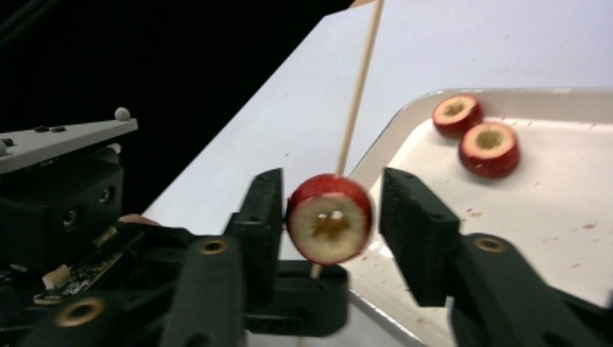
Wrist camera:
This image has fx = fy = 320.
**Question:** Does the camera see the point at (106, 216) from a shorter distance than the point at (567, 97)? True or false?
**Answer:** true

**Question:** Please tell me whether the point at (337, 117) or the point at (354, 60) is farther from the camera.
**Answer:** That would be the point at (354, 60).

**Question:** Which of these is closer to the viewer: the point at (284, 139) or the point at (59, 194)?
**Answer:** The point at (59, 194) is in front.

